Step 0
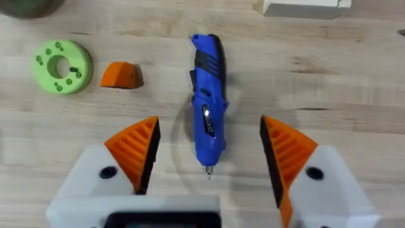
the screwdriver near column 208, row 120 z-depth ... 34.4 cm
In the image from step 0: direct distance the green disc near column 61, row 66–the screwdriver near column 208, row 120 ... 26.5 cm
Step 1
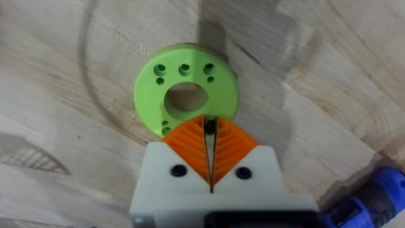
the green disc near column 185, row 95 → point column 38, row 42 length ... 12.5 cm
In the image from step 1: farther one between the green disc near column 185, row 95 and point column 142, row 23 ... the green disc near column 185, row 95
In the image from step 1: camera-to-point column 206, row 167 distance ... 15.2 cm
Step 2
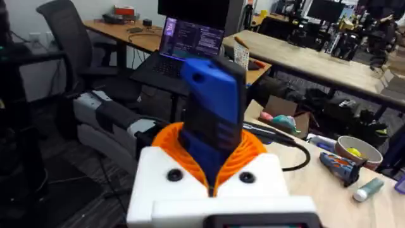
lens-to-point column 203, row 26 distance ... 110.1 cm
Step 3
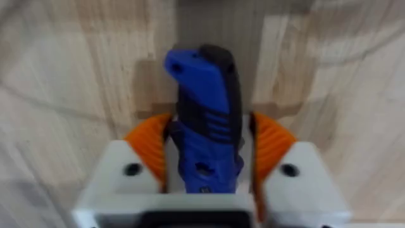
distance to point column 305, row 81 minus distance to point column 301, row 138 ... -3.5 cm
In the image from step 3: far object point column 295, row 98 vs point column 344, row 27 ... point column 295, row 98
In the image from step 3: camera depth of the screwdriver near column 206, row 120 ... 17.5 cm
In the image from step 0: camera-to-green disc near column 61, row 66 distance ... 38.7 cm
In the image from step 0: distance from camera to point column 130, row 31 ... 38.3 cm
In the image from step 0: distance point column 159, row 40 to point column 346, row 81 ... 31.4 cm
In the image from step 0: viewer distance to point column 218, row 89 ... 35.0 cm
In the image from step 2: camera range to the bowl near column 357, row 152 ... 83.6 cm
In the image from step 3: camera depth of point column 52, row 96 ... 18.6 cm
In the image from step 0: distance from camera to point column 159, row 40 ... 38.3 cm
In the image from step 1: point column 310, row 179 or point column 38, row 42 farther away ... point column 310, row 179
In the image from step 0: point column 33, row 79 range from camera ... 39.1 cm
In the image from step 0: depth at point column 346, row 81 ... 37.9 cm
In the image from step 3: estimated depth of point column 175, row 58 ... 16.6 cm
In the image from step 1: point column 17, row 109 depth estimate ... 21.6 cm
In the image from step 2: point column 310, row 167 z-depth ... 71.9 cm
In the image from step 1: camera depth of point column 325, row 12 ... 17.8 cm
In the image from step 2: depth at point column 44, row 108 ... 205.0 cm
